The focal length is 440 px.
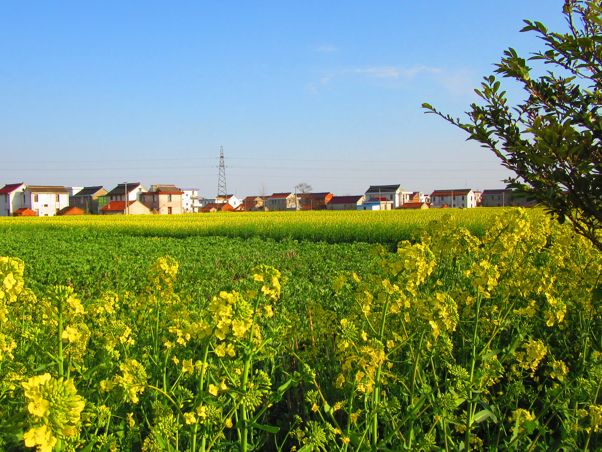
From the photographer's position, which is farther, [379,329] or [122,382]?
[379,329]

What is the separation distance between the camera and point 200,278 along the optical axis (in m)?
8.92

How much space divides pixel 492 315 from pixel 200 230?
866 inches

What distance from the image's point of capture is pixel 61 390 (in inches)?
38.6

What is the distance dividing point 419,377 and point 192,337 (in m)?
1.42

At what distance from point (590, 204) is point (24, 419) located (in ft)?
7.73

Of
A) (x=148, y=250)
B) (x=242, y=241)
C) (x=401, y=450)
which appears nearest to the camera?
(x=401, y=450)

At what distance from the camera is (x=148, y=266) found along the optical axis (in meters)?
10.6

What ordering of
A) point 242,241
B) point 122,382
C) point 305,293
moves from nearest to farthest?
point 122,382 < point 305,293 < point 242,241

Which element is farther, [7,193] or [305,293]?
[7,193]

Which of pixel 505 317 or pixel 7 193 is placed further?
pixel 7 193

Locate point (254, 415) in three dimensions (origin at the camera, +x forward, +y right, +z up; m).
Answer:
(2.71, -0.29, -1.16)

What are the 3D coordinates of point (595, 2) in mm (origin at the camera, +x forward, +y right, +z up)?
(2013, 1253, 955)

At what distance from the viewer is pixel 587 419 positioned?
2.35 m

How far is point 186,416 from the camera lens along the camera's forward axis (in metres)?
1.62

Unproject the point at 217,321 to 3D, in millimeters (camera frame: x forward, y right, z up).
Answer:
(1710, -328, -372)

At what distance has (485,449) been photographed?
8.42 feet

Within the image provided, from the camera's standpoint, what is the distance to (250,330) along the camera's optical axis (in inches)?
76.4

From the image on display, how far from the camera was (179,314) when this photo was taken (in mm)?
2386

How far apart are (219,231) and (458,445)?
2167 centimetres

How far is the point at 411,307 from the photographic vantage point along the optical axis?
2.79m

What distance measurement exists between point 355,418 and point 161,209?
245 ft

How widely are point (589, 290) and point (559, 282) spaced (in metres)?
0.52
